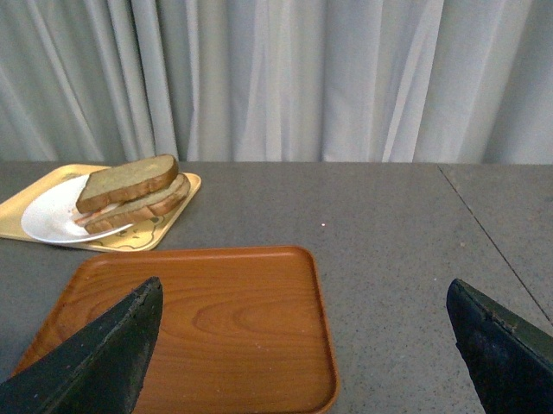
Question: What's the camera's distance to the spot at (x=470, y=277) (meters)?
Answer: 0.431 meters

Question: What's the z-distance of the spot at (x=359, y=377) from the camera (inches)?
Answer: 12.8 inches

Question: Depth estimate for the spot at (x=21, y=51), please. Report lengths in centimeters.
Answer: 63.2 centimeters

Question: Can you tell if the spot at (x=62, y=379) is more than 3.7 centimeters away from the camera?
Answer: Yes

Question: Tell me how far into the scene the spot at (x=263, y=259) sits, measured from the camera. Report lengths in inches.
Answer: 18.2 inches

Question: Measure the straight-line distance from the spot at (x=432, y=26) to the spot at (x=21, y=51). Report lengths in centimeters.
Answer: 72.3 centimeters

